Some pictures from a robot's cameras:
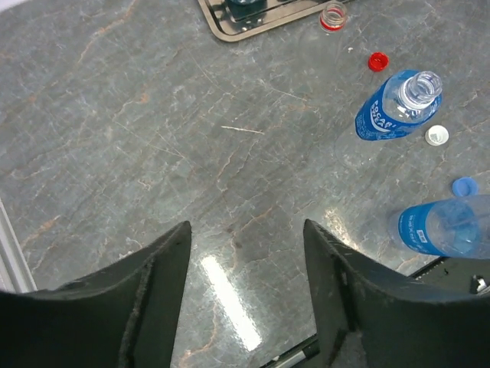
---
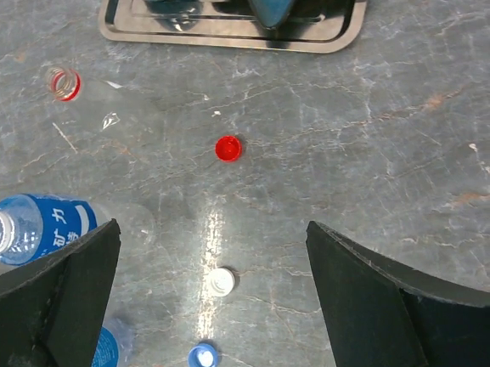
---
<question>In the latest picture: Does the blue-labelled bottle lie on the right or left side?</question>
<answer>Left.</answer>
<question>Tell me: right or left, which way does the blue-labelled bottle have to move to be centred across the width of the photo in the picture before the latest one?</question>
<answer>Left.</answer>
